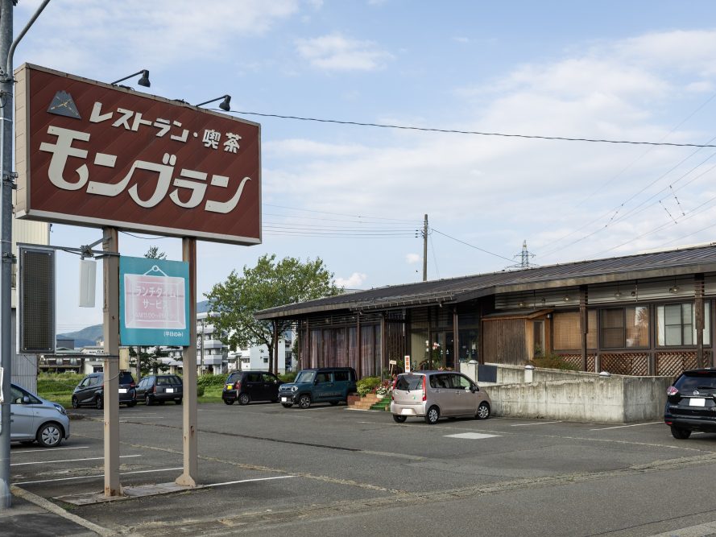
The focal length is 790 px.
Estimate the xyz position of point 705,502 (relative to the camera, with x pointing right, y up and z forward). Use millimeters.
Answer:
(4386, -2955, 10045)

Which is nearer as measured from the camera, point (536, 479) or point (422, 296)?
point (536, 479)

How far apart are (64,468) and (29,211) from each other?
241 inches

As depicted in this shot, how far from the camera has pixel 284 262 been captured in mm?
70708

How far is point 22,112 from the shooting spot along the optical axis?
10416mm

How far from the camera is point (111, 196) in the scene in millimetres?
11227

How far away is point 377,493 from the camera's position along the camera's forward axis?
453 inches

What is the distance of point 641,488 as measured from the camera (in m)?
11.2

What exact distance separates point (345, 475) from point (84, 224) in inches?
232

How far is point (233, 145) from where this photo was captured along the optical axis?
12.8m

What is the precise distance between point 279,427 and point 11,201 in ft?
47.4

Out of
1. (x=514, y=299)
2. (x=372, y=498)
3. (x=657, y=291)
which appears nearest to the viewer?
(x=372, y=498)

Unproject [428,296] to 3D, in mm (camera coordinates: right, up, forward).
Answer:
(2755, -1097, 30910)

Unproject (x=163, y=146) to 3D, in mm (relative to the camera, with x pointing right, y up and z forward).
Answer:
(-2915, 1826, 11911)

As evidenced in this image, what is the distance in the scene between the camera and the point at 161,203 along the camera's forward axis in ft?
38.7

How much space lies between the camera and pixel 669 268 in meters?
24.0

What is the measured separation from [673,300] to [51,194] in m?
20.8

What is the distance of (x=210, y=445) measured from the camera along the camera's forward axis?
18.4 metres

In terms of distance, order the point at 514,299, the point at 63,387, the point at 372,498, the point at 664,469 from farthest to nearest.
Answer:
the point at 63,387, the point at 514,299, the point at 664,469, the point at 372,498

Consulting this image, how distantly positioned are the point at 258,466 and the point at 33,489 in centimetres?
407

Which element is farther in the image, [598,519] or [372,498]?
[372,498]

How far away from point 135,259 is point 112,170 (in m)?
1.32

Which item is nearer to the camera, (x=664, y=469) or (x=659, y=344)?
(x=664, y=469)
